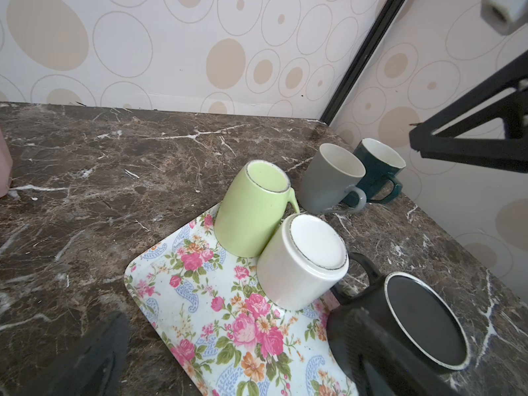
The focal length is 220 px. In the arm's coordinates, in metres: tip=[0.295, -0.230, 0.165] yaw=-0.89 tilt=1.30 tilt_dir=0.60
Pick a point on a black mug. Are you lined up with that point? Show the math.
Black mug: pixel (421, 322)
Going straight down, the gripper lands at: (182, 393)
Offset right in the picture ≈ 0.195 m
Offset up in the picture ≈ 0.039 m
Picture right, in the arm's axes = (cos(yaw), sin(yaw)) = (cos(-0.89), sin(-0.89)) = (0.629, -0.777)
Picture up, in the arm's axes = (-sin(yaw), cos(yaw)) = (0.777, 0.629)
Move = offset right × picture right + offset up × picture up = 0.195 × (0.629, -0.777) + 0.039 × (0.777, 0.629) = (0.153, -0.127) m
Goal = tip + move = (0.295, -0.230) + (0.153, -0.127) = (0.448, -0.357) m
Length of the move = √(0.153² + (-0.127)²) = 0.199 m
Lined up (within 0.02 m)? 0.199 ≥ 0.02, so no
